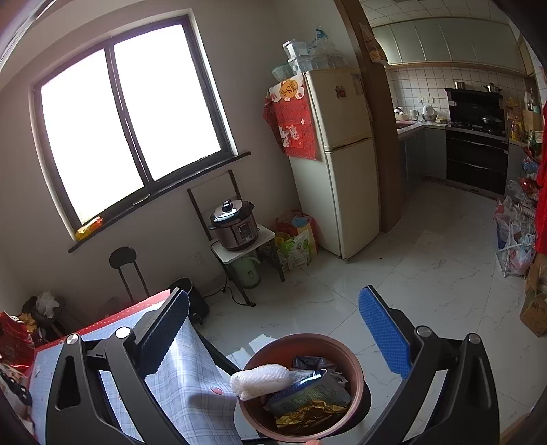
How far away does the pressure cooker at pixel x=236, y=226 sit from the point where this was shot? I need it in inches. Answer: 48.6 in
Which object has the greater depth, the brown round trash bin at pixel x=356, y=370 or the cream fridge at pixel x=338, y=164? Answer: The cream fridge
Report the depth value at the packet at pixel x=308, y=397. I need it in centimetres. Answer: 33.4 cm
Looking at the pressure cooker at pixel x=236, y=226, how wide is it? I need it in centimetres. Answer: 26.9 cm
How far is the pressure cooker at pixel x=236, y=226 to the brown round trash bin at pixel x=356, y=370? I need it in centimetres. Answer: 102.6 cm
